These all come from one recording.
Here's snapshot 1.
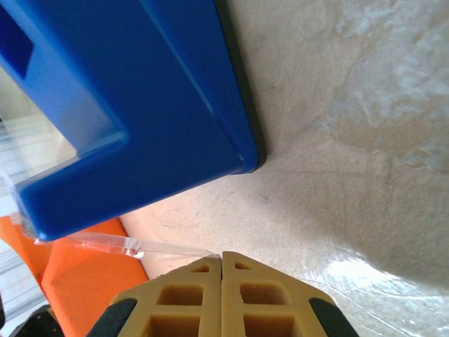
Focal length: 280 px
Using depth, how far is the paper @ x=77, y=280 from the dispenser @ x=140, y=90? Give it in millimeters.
207 mm
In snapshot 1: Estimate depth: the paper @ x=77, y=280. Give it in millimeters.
216 mm
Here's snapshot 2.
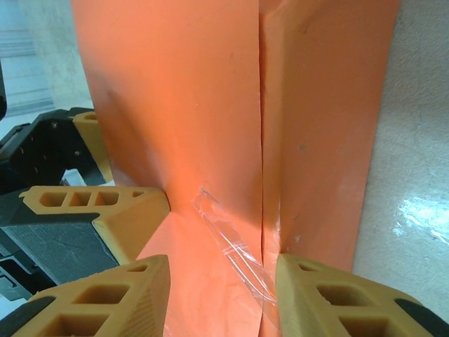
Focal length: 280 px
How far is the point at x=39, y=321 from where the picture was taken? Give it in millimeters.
56 mm
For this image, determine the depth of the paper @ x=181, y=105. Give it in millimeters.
105 mm
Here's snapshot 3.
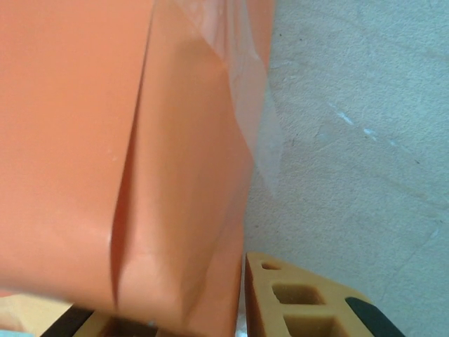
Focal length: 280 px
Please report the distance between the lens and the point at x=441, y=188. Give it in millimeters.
92 mm
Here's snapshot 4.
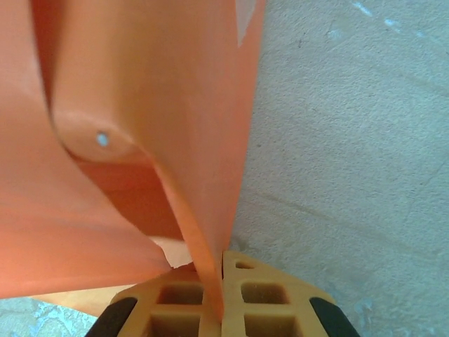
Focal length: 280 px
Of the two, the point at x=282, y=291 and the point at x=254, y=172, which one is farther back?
the point at x=254, y=172
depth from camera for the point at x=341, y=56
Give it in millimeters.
85 mm
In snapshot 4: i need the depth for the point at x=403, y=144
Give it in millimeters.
82 mm
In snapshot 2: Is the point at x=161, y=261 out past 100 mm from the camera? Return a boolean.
false
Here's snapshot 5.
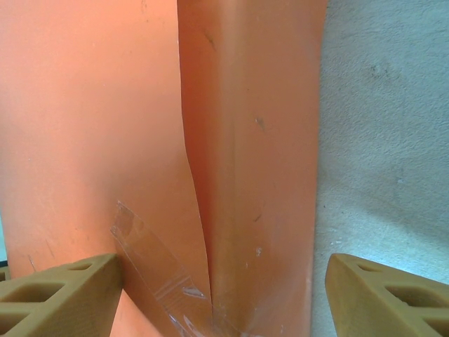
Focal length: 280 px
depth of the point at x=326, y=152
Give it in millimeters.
119 mm
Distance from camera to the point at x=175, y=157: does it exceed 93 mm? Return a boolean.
false
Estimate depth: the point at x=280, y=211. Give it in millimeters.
82 mm
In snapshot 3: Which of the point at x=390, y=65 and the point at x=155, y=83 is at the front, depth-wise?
the point at x=155, y=83
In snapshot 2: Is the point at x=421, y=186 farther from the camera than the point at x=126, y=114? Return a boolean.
false
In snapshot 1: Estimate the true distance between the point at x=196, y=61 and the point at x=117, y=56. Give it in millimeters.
21 mm
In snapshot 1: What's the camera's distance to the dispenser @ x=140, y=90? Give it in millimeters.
68 mm
